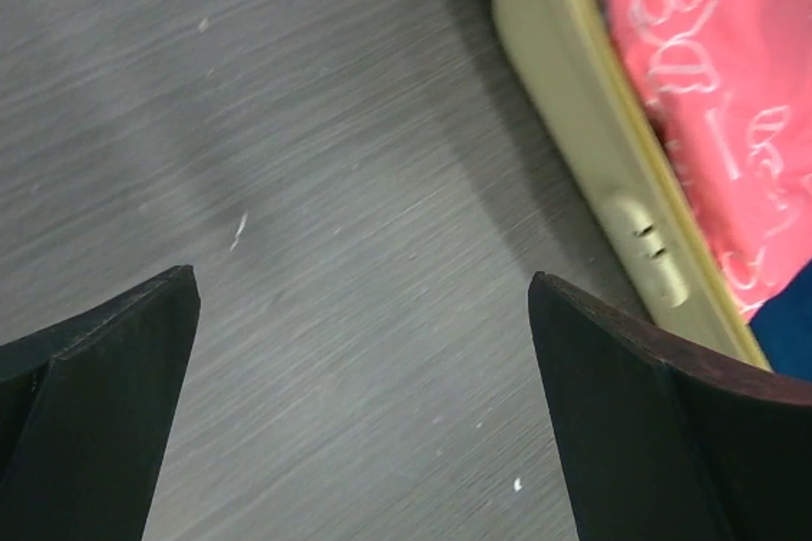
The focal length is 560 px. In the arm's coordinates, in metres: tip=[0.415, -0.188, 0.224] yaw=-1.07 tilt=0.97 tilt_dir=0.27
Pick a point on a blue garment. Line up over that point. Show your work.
Blue garment: at (789, 325)
Going straight down, the gripper lands at: (258, 258)
Offset right in the picture ≈ 0.341 m
Offset up in the picture ≈ -0.041 m
Picture right, in the arm's axes = (cos(yaw), sin(yaw)) = (cos(-1.07), sin(-1.07)) = (0.480, -0.877)
Picture up, in the arm's axes = (-sin(yaw), cos(yaw)) = (0.877, 0.480)
Move = offset right × picture right + offset up × picture up = 0.341 × (0.480, -0.877) + (-0.041) × (0.877, 0.480) = (0.128, -0.319) m
Target = tip + move = (0.415, -0.188) + (0.128, -0.319) = (0.543, -0.507) m
Length of the move = √(0.128² + (-0.319)²) = 0.344 m
Lined up to begin with (within 0.02 m)? 0.344 ≥ 0.02, so no
